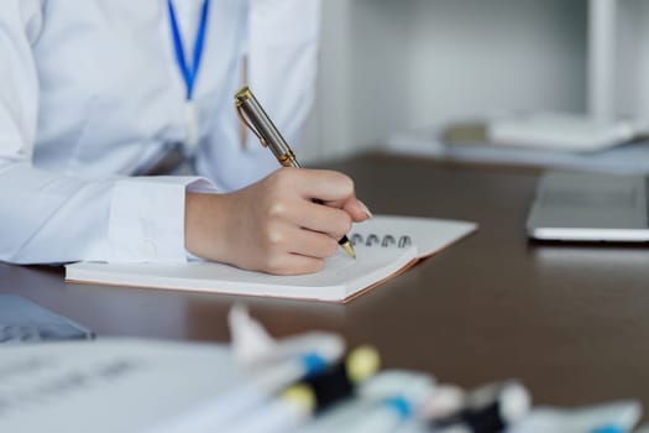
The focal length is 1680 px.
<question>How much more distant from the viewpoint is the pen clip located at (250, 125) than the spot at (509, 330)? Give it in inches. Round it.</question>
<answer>Approximately 7in</answer>
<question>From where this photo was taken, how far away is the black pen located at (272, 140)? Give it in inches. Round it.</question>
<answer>Approximately 43in</answer>
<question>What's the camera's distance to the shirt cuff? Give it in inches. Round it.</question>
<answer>Approximately 43in</answer>
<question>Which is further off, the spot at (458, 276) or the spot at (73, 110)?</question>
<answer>The spot at (73, 110)</answer>
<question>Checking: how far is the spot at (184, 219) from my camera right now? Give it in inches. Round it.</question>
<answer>Approximately 42in</answer>
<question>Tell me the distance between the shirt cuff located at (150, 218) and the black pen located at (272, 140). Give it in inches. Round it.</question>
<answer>Approximately 4in</answer>
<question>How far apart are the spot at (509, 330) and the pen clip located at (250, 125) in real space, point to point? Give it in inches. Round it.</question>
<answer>Approximately 11in</answer>
